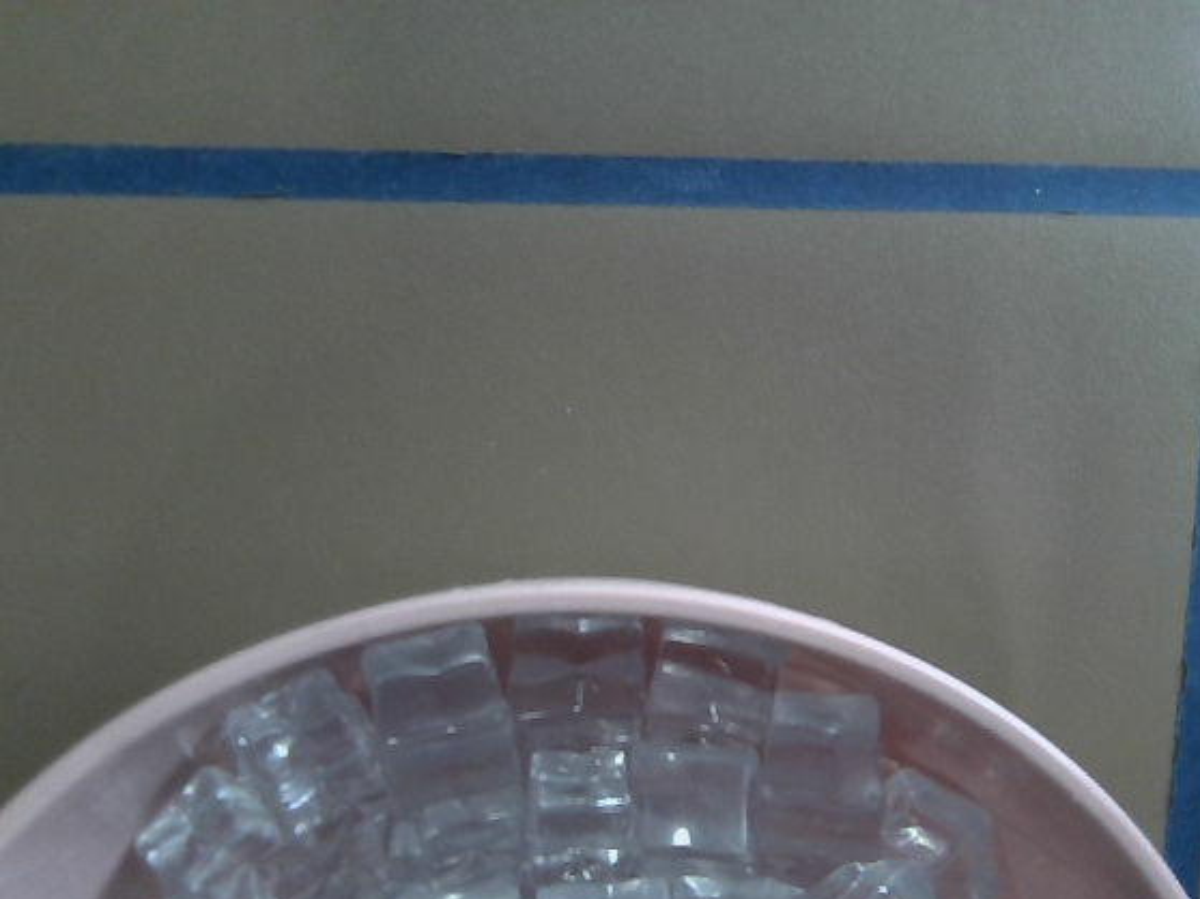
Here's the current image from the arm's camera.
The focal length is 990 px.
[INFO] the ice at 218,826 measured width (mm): 22
